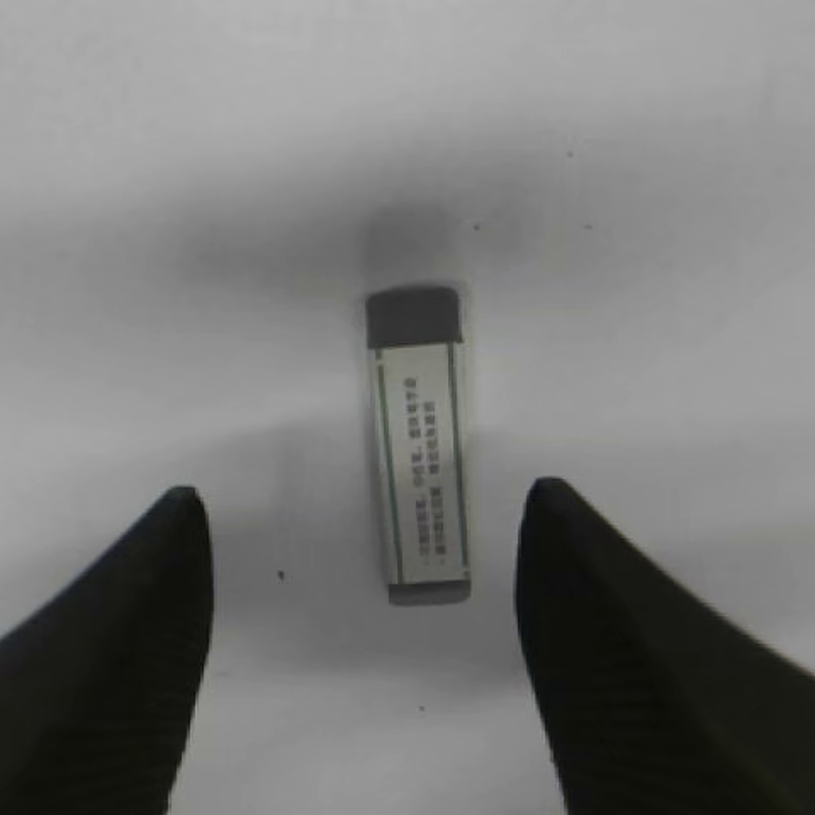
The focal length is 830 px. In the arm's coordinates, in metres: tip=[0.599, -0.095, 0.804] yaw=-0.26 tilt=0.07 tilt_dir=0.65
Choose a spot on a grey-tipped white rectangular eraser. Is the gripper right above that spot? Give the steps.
Grey-tipped white rectangular eraser: at (421, 449)
Spot straight below the gripper: (358, 441)
Offset right in the image ~ 0.011 m
Offset up in the image ~ 0.003 m
Image right, in the arm's axes = (cos(yaw), sin(yaw)) = (cos(-0.26), sin(-0.26)) = (0.966, -0.257)
Image up, in the arm's axes = (-sin(yaw), cos(yaw)) = (0.257, 0.966)
Move = offset right * image right + offset up * image up = 0.011 * (0.966, -0.257) + 0.003 * (0.257, 0.966) = (0.011, 0.000) m
New position = tip + move = (0.599, -0.095) + (0.011, 0.000) = (0.610, -0.095) m
Distance to move = sqrt(0.011**2 + 0.000**2) = 0.011 m
Lined up (within 0.02 m)? 0.011 < 0.02, so yes
